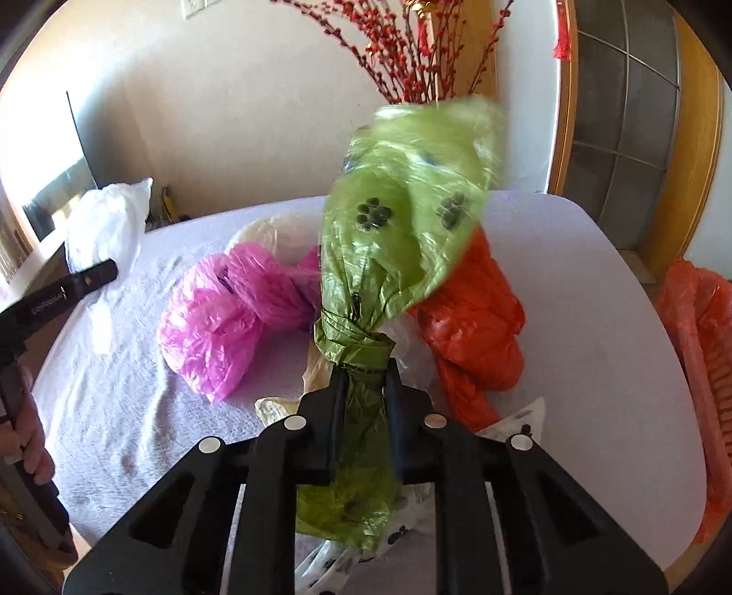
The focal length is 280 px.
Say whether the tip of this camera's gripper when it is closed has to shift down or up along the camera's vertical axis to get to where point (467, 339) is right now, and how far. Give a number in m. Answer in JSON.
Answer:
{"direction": "up", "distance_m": 0.020}

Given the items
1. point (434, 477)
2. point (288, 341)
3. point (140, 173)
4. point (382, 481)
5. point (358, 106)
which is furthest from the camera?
point (140, 173)

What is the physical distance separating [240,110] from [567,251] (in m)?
0.89

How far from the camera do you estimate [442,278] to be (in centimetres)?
9.4

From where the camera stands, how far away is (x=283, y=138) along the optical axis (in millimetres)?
732

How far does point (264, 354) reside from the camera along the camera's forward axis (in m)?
0.17

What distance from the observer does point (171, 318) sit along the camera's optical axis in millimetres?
181

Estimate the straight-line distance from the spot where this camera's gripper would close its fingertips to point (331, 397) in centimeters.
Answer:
4.0

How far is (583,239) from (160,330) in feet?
1.29

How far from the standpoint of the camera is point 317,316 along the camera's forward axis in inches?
5.94

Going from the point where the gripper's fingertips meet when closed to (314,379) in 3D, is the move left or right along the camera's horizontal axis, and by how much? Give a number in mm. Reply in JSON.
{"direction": "left", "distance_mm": 27}

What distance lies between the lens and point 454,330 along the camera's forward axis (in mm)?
106

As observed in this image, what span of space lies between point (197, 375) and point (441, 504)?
15.7 cm

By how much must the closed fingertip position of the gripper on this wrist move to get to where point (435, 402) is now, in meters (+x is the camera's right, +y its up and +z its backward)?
(0.036, -0.019, -0.009)

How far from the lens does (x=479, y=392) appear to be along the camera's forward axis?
0.10 m

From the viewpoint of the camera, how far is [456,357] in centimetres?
10.5

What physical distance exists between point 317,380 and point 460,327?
7.7cm

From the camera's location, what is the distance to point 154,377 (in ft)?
0.55

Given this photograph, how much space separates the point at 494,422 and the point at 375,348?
2.33 inches

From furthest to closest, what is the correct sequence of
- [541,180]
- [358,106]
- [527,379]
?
[541,180], [358,106], [527,379]

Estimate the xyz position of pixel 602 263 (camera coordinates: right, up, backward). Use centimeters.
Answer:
(21.7, 3.1, -18.9)

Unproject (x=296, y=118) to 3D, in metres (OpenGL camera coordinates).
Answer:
(-0.199, 0.521, -0.684)

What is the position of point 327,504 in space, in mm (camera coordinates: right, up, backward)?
(-15, -80, -87)

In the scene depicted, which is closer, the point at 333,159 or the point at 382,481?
the point at 382,481

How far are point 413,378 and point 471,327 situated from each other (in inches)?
2.29

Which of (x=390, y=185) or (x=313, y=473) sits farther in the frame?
(x=390, y=185)

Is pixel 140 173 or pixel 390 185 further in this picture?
pixel 140 173
